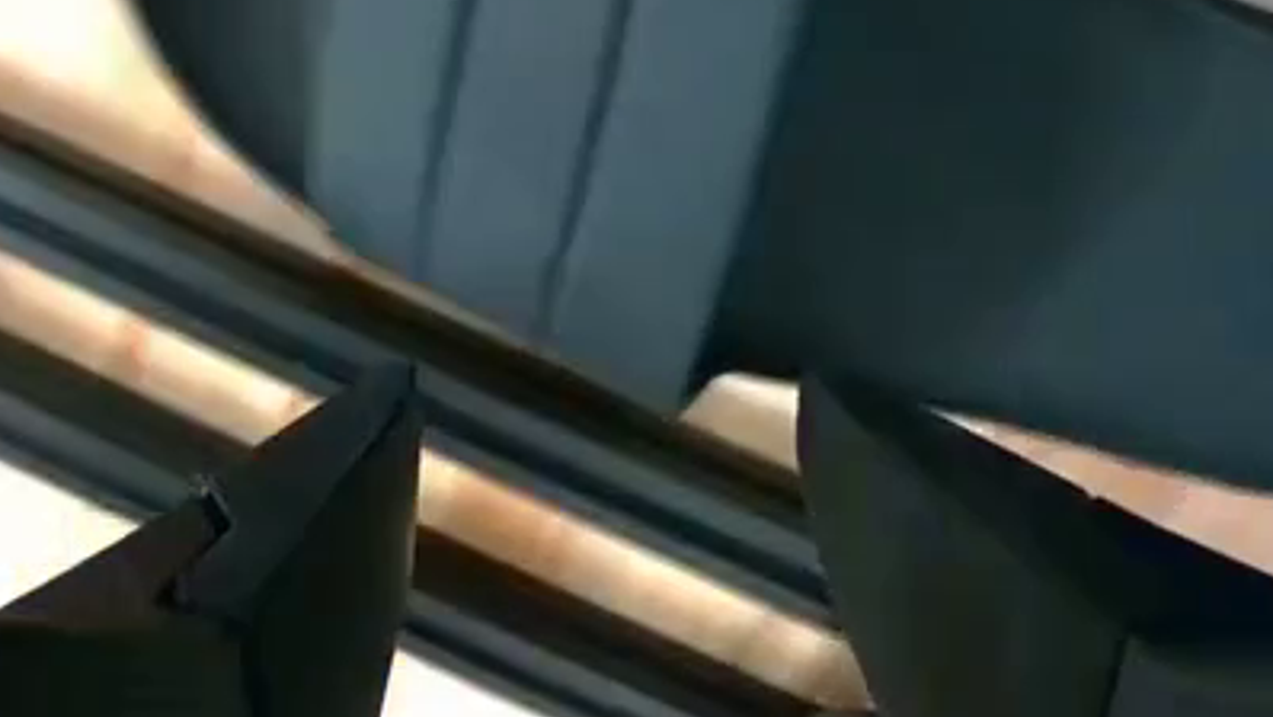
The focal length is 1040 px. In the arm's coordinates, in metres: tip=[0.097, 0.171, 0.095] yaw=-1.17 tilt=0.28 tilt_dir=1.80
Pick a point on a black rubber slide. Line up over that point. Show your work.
Black rubber slide: at (689, 84)
Where the gripper would land: (683, 245)
Gap right in the picture ≈ 0.000 m
Gap up in the picture ≈ 0.025 m
Picture right, in the arm's axes = (cos(yaw), sin(yaw)) = (cos(-1.17), sin(-1.17)) = (0.390, -0.921)
Picture up, in the arm's axes = (-sin(yaw), cos(yaw)) = (0.921, 0.390)
Move = gap right × picture right + gap up × picture up = 0.000 × (0.390, -0.921) + 0.025 × (0.921, 0.390) = (0.023, 0.010) m
Goal = tip + move = (0.097, 0.171) + (0.023, 0.010) = (0.120, 0.181) m
Distance to move = √(0.023² + 0.010²) = 0.025 m
Lined up already (within 0.02 m)? 0.025 ≥ 0.02, so no
